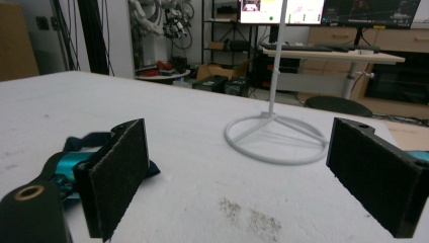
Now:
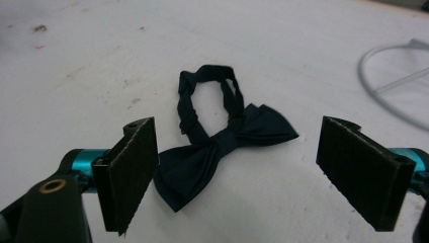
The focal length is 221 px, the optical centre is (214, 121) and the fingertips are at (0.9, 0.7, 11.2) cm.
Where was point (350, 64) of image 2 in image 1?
[219, 128]
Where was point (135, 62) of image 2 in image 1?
[26, 138]
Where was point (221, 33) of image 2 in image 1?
[119, 116]
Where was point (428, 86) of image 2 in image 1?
[270, 137]
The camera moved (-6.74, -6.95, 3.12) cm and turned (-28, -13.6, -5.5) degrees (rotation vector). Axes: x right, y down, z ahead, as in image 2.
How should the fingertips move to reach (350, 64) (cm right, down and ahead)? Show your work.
In image 1: (219, 128)
Lens distortion: small
With the camera's turn undone = (219, 128) rotated by (28, 13.6, 5.5) degrees = (283, 13)
Disparity in x = 283 - 350 = -67 px
Pixels from centre = 283 - 214 = 69 px
Depth = (focal length × move right - pixels from centre × move ahead) / disparity = (221 × (-6.74) - 69 × 3.12) / (-67) = (-1489.54 - 215.28) / (-67) = -1704.82 / (-67) = 25.4 cm
Right of the camera ≈ 15.9 cm
Down from the camera ≈ -6.6 cm
Offset = (right, down, depth) - fingertips = (15.9, -6.6, 25.4) - (0.9, 0.7, 11.2) = (15.0, -7.3, 14.2) cm
If I closed now, would that point be between the fingertips? no
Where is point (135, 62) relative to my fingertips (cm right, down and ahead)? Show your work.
In image 1: (26, 138)
Lens distortion: small
With the camera's turn undone = (26, 138) rotated by (28, 13.6, 5.5) degrees = (94, 15)
Disparity in y = 15 - 62 = -47 px
Pixels from centre = 15 - 121 = -106 px
Depth = (focal length × move down - pixels from centre × move ahead) / disparity = (221 × (-6.95) - (-106) × 3.12) / (-47) = (-1535.95 - (-330.72)) / (-47) = -1205.23 / (-47) = 25.6 cm
Right of the camera = (x - centre x) × depth / focal length = (135 - 214) × 25.6 / 221 = -9.2 cm
Down from the camera = (y - centre y) × depth / focal length = (62 - 121) × 25.6 / 221 = -6.8 cm
Offset = (right, down, depth) - fingertips = (-9.2, -6.8, 25.6) - (0.9, 0.7, 11.2) = (-10.1, -7.5, 14.4) cm
If I closed now, would that point be between the fingertips? no
